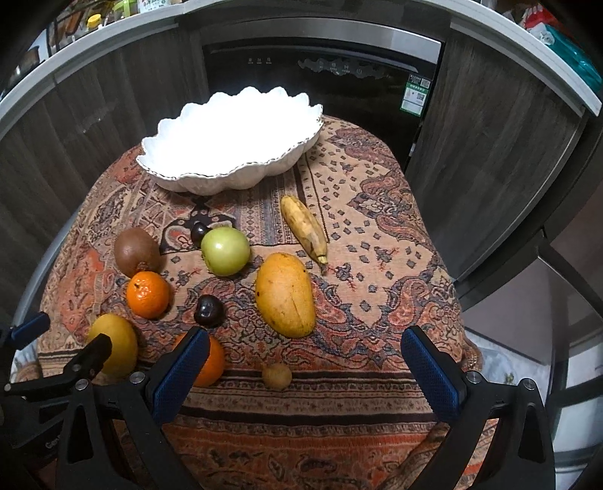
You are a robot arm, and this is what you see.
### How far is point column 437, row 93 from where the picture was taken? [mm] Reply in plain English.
The camera is separated from point column 437, row 93 by 302 millimetres.

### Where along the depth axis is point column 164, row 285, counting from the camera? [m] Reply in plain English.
The range from the camera to point column 164, row 285 is 0.20 metres.

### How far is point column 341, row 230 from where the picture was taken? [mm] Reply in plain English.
The z-distance from the camera to point column 341, row 230 is 258 millimetres.

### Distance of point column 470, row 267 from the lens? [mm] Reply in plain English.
Seen from the camera, point column 470, row 267 lies at a depth of 596 millimetres.

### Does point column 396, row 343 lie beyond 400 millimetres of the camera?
no

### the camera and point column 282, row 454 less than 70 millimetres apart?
no

